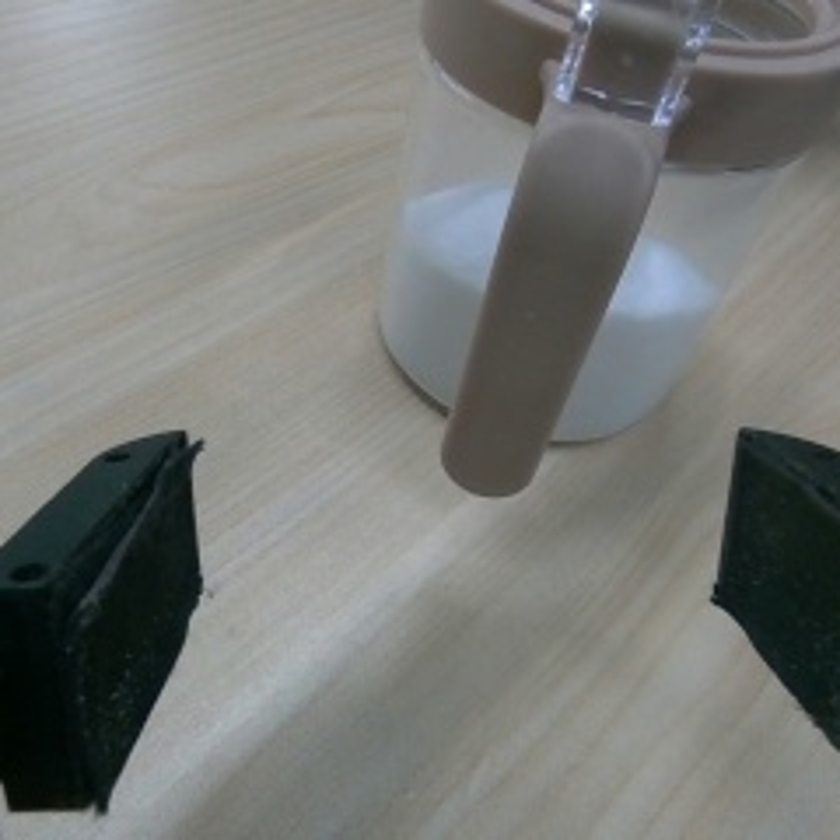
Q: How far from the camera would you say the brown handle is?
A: About 4.0 inches from the camera.
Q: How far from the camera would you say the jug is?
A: About 4.3 inches from the camera.
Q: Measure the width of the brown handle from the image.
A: 0.7 inches or so.
